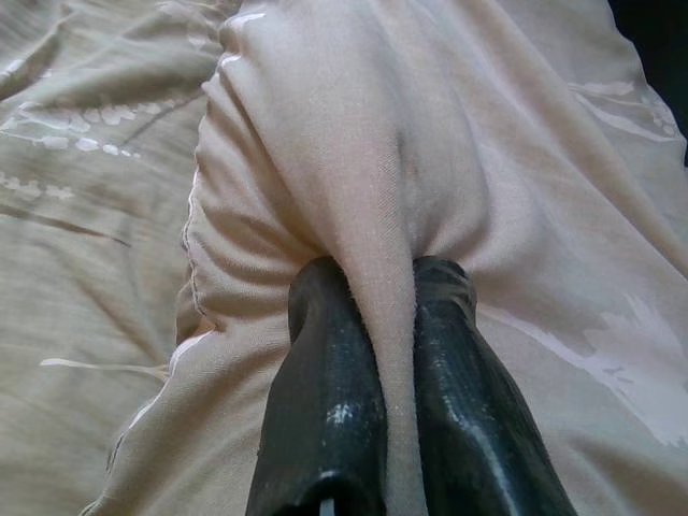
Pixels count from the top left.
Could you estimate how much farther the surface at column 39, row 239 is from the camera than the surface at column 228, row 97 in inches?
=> 4.9 inches
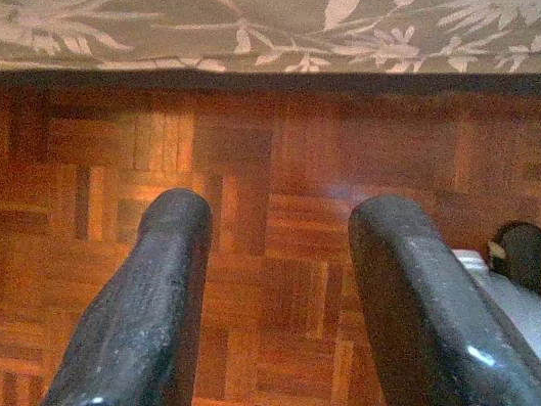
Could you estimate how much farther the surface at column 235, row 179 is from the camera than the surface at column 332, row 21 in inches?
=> 14.1 inches
